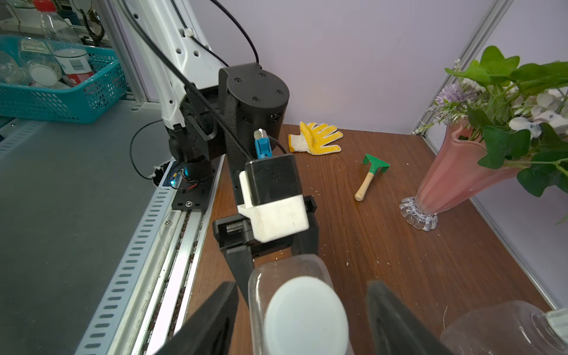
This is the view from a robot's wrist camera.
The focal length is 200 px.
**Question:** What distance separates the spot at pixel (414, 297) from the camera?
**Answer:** 38.7 cm.

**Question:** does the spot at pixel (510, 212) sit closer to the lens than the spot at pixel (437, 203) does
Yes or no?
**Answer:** No.

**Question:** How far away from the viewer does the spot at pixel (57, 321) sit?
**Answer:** 29.5 cm.

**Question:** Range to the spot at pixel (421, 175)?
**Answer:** 63.7 cm.

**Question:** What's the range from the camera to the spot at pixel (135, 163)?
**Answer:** 50.7 cm.

